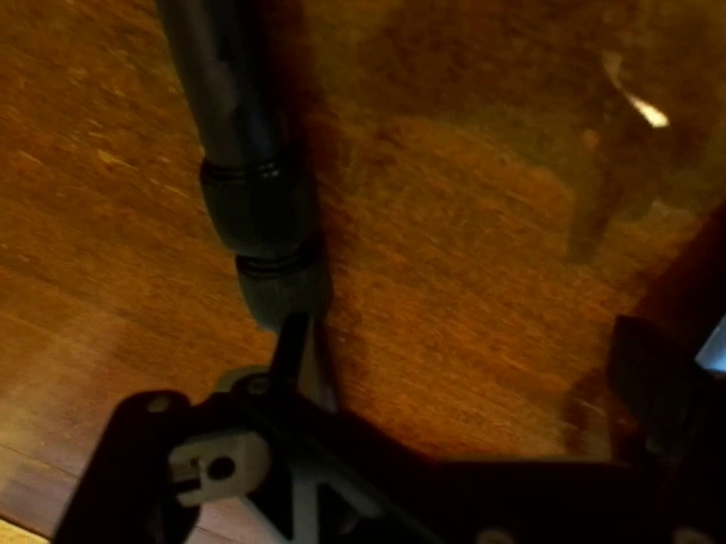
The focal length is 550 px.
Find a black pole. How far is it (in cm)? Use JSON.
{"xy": [254, 176], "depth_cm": 15.9}
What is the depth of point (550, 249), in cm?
18.4
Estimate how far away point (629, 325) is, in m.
0.150
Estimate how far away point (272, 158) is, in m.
0.159
